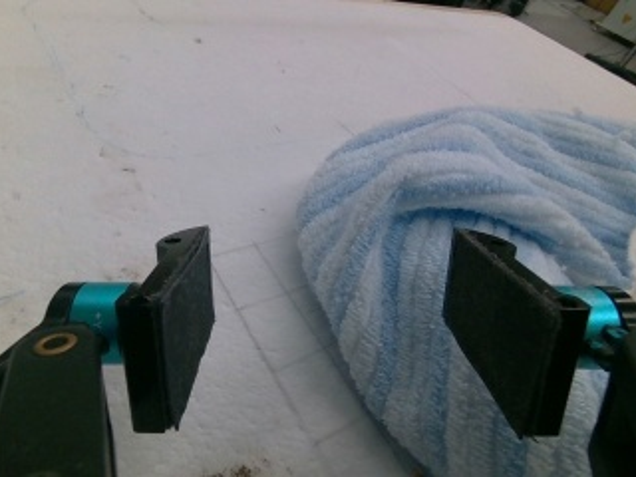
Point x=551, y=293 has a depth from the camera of 8 cm.
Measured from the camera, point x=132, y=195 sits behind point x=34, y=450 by 12 cm.
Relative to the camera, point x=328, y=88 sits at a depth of 28 cm.
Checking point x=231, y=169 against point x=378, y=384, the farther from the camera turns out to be point x=231, y=169.
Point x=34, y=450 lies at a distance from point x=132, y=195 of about 13 cm.
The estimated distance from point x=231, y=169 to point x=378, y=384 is 12 cm.
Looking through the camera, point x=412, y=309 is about 12 cm away.
